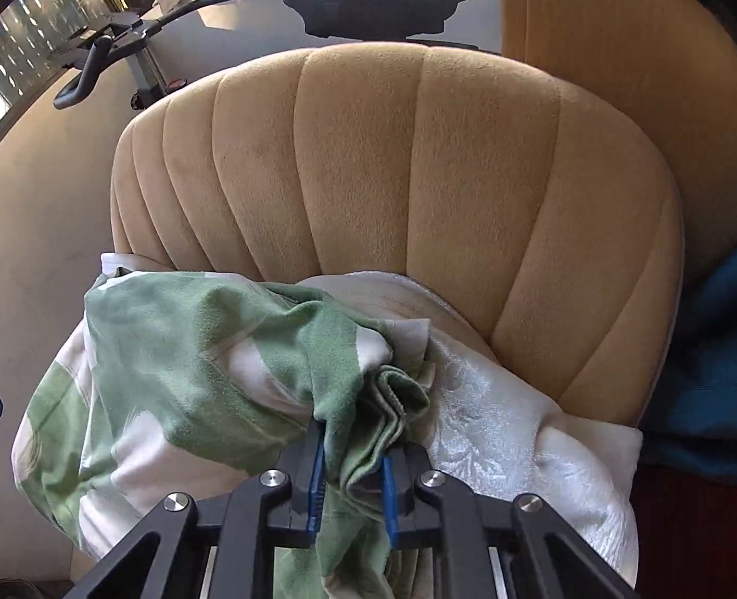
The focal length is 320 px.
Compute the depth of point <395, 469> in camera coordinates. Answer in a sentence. The camera sees point <395, 469> at a depth of 3.1 inches.
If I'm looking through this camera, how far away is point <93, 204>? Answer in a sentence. The camera is separated from point <93, 204> by 29.5 inches.
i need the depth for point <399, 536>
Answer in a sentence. Looking through the camera, point <399, 536> is about 2.3 inches away.
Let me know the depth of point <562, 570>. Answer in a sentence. The estimated depth of point <562, 570> from the camera is 1.7 inches.
